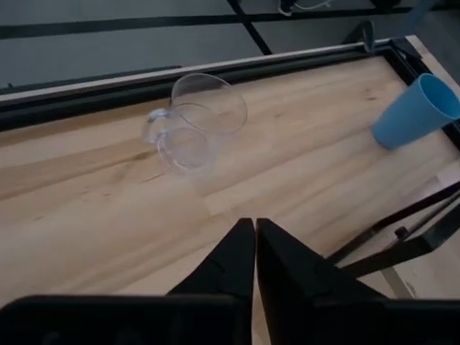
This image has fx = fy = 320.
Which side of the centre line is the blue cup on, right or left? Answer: right
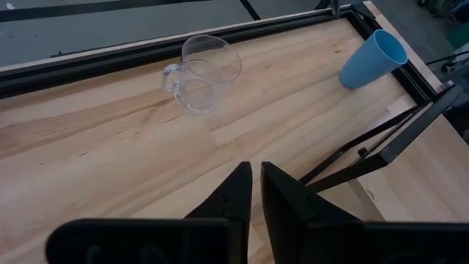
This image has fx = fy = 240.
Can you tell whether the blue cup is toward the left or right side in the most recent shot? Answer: right
